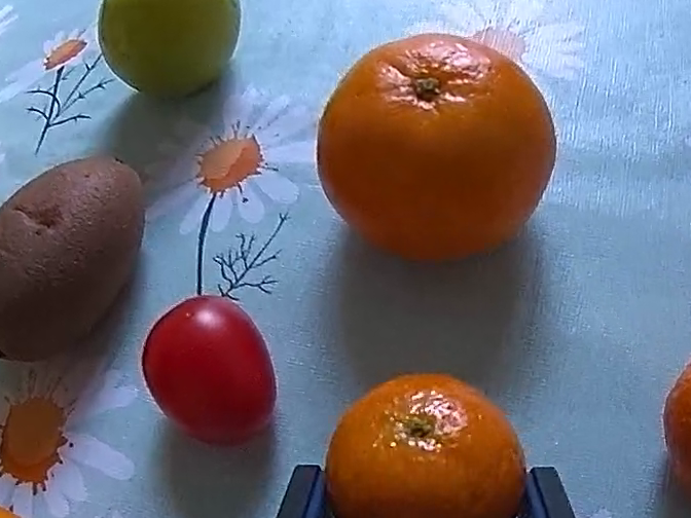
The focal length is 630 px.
(1) If the kiwi were slid straight up to the top edge of the photo, would it still be in the right half?
Solution: no
(2) To carry something from the kiwi over to the orange at 438,134, which direction in the camera image does the arm travel, left or right?
Solution: right
(3) If the robot must leave behind whichever item appears nearer the bottom of the photo, which of the orange at 438,134 or the kiwi does it take?
Solution: the orange
